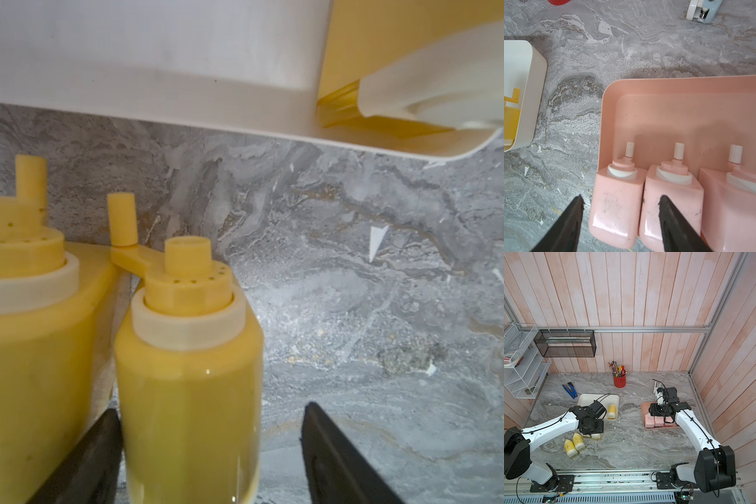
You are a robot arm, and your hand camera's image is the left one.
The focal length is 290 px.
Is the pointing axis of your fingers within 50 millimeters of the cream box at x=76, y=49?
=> No
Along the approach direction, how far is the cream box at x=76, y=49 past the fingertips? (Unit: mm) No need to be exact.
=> The cream box at x=76, y=49: 82 millimeters.
